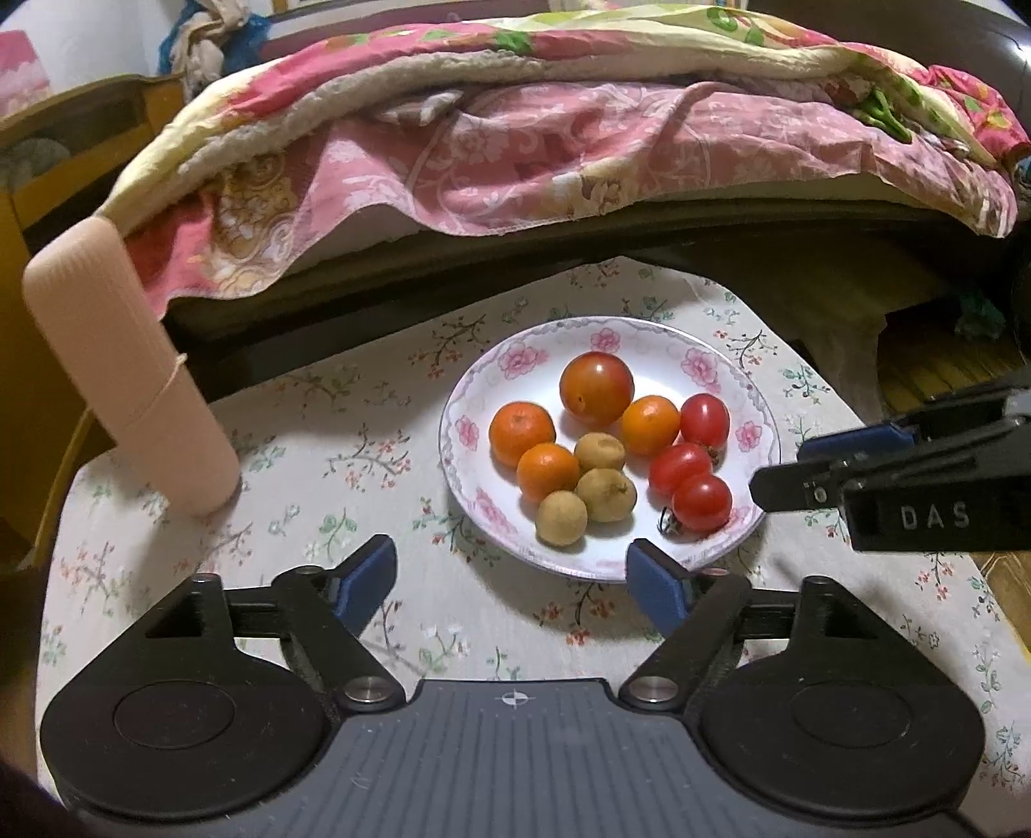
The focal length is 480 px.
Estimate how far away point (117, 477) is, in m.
0.277
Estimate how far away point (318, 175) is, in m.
0.237
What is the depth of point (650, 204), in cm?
34.2
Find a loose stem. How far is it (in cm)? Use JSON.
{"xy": [671, 524], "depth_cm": 22.3}
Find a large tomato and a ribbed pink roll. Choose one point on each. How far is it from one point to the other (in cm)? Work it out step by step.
Large tomato: at (597, 389), depth ≈ 25.4 cm
Ribbed pink roll: at (129, 368), depth ≈ 17.6 cm
Offset in the image plane ≈ 22.8 cm
Depth offset = 25.4 - 17.6 = 7.8 cm
Distance = √(offset in the image plane² + depth offset²) = √(22.8² + 7.8²) = 24.1 cm
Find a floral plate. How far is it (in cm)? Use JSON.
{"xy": [474, 413], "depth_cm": 27.0}
